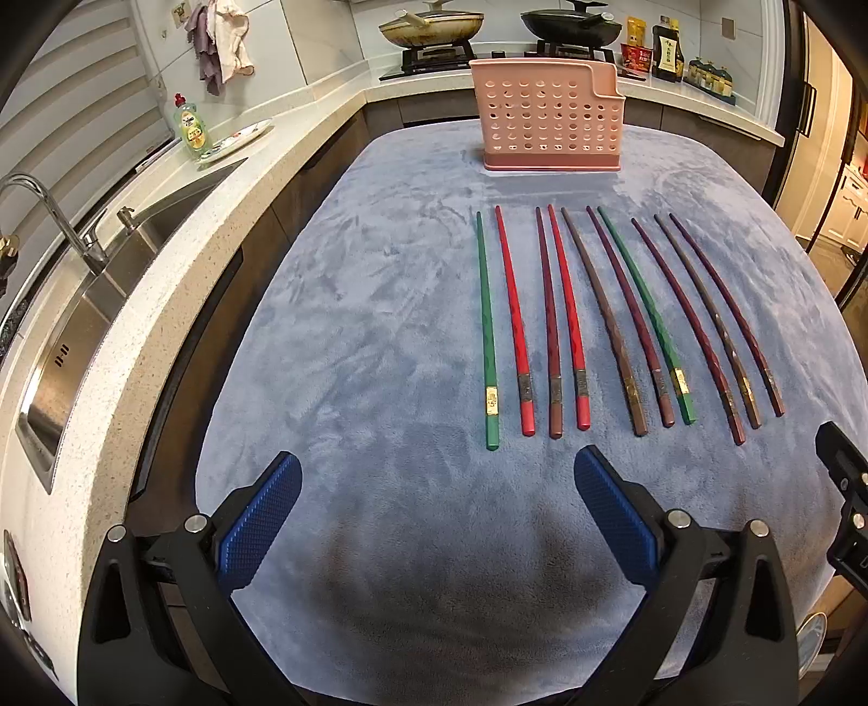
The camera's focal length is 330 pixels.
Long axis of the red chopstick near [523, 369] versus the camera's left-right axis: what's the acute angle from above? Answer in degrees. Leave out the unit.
87

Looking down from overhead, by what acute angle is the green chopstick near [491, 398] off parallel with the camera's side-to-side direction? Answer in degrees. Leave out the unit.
88

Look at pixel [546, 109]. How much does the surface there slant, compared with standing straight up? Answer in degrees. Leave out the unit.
0

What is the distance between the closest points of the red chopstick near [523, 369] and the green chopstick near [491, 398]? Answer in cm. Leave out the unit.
1.3

